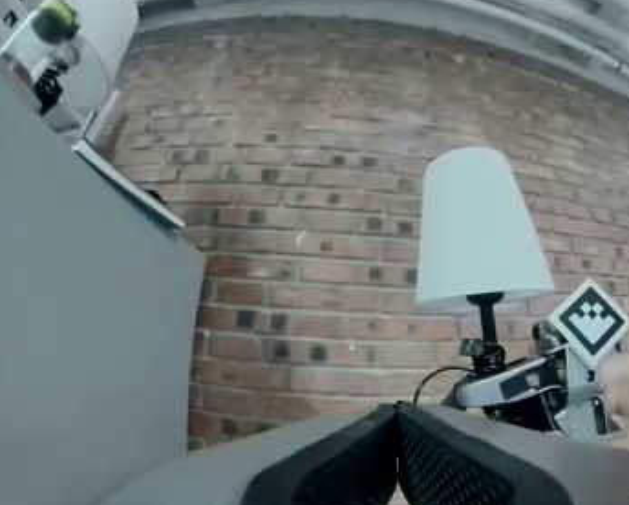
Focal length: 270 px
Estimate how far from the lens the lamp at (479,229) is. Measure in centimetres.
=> It's 24.6 centimetres away.
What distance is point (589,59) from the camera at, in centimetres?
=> Estimated at 77.3 centimetres.
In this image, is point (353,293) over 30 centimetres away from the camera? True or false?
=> True
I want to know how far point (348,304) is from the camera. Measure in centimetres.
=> It's roughly 58.3 centimetres from the lens.
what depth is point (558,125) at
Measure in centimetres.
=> 68.8 centimetres.
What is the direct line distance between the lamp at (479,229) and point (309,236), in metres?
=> About 0.432 metres apart.
